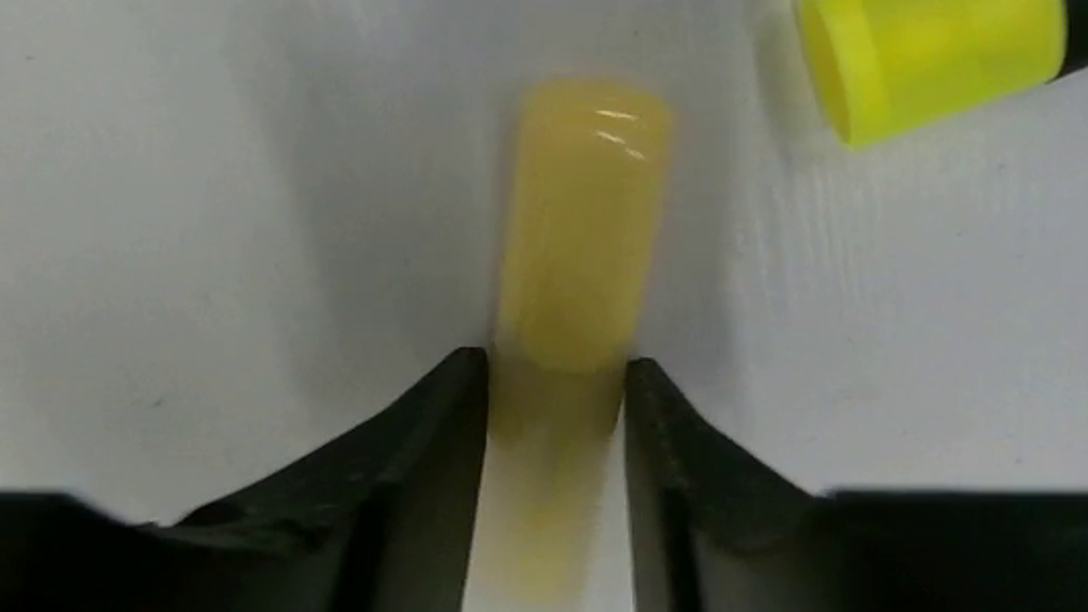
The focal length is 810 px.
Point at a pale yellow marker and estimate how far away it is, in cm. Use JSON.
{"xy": [596, 136], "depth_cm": 12.8}
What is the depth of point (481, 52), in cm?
12.8
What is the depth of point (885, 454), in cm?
16.2
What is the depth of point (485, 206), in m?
0.138
